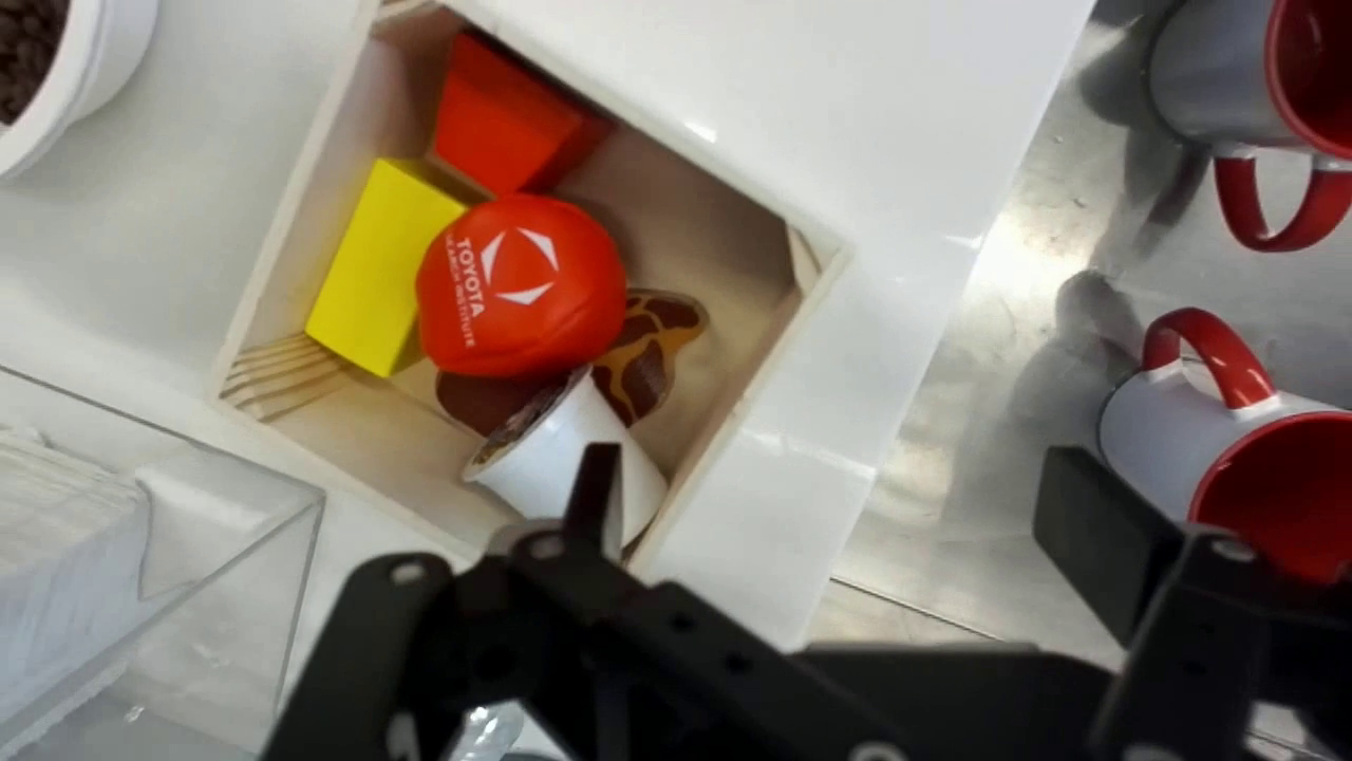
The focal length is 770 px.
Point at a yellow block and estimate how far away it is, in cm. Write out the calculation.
Location: (381, 265)
Endpoints: (351, 362), (428, 183)
Size in the image = sqrt((428 - 351)**2 + (362 - 183)**2) = 195 px
Real size ~ 6.5 cm
Depth = focal length * real size / size in the image = 770 * 6.5 / 195 = 25.7 cm
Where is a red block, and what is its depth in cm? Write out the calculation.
Location: (513, 116)
Endpoints: (443, 89), (567, 171)
Size in the image = sqrt((567 - 443)**2 + (171 - 89)**2) = 149 px
Real size ~ 4.4 cm
Depth = focal length * real size / size in the image = 770 * 4.4 / 149 = 22.7 cm
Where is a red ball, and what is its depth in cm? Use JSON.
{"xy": [517, 284], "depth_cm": 21.9}
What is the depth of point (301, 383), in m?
0.253
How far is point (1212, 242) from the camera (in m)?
0.391
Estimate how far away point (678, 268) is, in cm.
25.3
